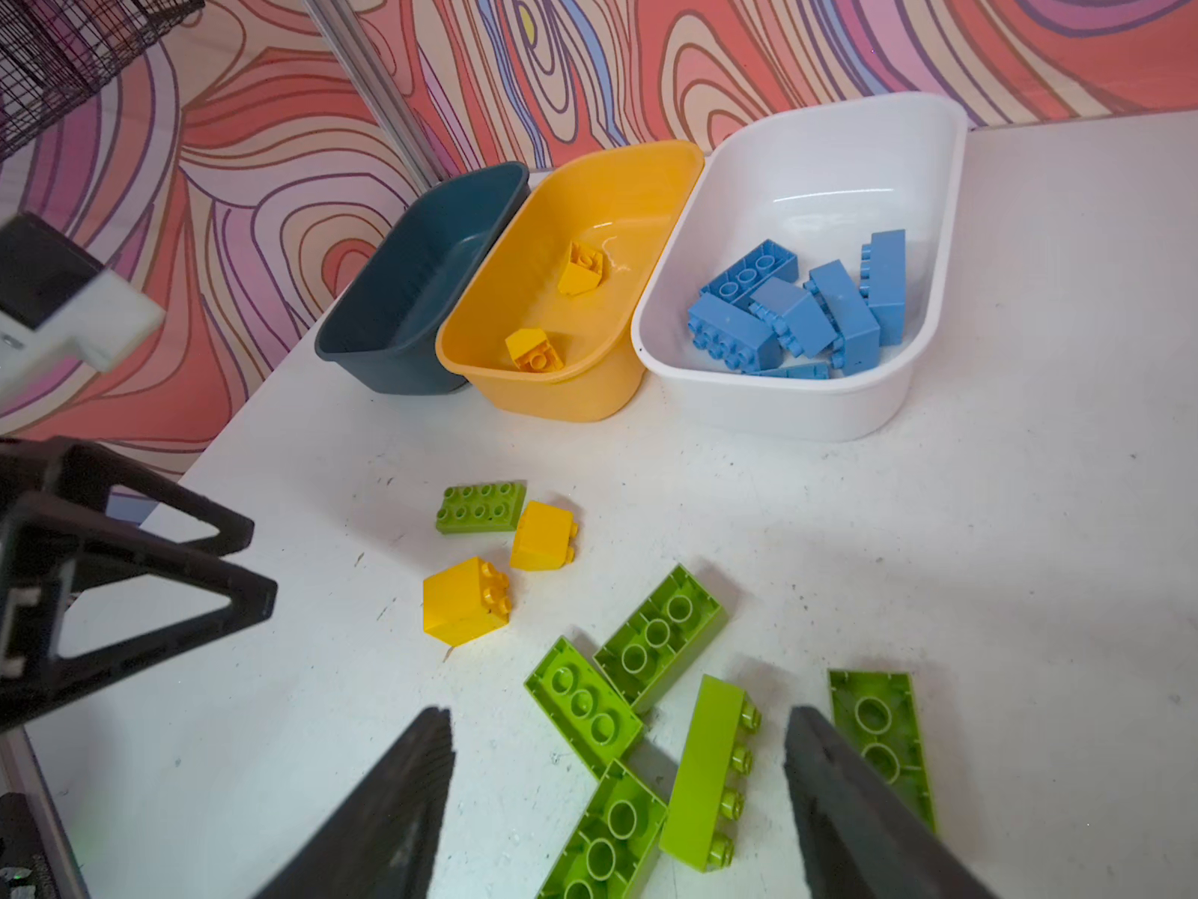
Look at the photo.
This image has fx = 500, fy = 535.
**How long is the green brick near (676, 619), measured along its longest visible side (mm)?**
64

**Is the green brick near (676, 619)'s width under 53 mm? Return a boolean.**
true

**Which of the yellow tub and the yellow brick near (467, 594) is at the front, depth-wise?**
yellow brick

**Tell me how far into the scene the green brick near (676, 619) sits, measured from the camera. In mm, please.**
250

